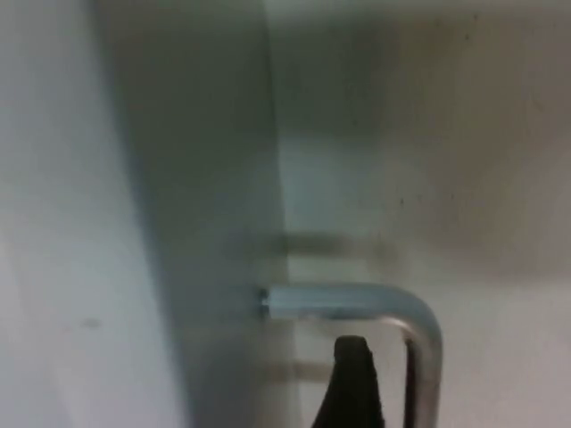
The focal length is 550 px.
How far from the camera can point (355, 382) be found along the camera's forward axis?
0.096 meters

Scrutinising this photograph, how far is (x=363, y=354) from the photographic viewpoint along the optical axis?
108mm

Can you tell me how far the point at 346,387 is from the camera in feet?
0.309
